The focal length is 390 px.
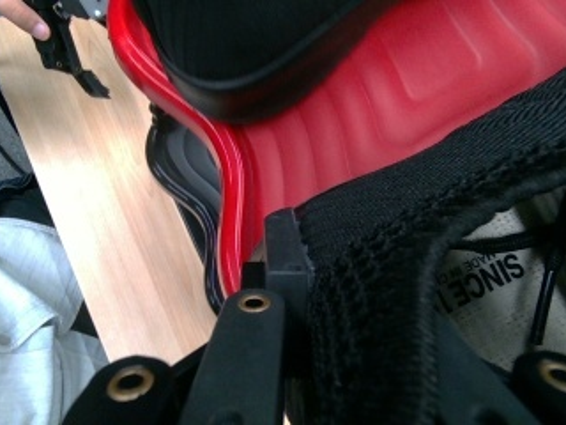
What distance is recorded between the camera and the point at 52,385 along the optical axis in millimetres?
450

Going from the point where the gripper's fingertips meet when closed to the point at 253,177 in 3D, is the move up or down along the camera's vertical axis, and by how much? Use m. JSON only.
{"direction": "up", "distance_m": 0.028}

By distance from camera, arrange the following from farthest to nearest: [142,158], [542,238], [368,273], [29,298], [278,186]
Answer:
[142,158]
[29,298]
[278,186]
[542,238]
[368,273]

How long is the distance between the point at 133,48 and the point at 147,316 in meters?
0.356

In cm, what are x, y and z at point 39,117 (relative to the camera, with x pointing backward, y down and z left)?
(-50.2, -12.8, 32.8)

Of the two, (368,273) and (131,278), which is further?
(131,278)

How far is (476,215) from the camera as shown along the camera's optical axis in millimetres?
78

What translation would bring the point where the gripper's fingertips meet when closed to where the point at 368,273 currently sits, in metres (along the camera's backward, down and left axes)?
(0.039, 0.003, -0.011)

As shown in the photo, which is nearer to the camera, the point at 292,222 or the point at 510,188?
the point at 510,188

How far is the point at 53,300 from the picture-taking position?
19.98 inches

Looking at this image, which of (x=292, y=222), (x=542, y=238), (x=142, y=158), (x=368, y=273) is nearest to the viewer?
(x=368, y=273)

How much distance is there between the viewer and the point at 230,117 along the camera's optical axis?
0.205m

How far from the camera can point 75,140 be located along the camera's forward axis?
50.7 centimetres

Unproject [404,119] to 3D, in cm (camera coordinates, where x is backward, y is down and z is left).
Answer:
(-20.0, -4.8, -6.2)

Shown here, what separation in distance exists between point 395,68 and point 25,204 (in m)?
0.565

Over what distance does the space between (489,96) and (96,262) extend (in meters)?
0.460

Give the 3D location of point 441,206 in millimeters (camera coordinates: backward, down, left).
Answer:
(-81, -1, -33)

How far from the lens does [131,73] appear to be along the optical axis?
0.717 feet

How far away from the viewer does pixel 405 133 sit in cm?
20.0

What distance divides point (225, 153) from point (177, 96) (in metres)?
0.041

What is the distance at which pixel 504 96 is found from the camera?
187 millimetres

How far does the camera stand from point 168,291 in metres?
0.490

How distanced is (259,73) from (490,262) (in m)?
0.123

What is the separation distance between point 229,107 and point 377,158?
0.081m

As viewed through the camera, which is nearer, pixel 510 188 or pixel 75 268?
pixel 510 188

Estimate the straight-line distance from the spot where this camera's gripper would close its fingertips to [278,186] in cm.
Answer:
10.8

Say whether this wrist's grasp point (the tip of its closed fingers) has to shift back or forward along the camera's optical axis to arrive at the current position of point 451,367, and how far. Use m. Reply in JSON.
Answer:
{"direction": "back", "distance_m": 0.054}
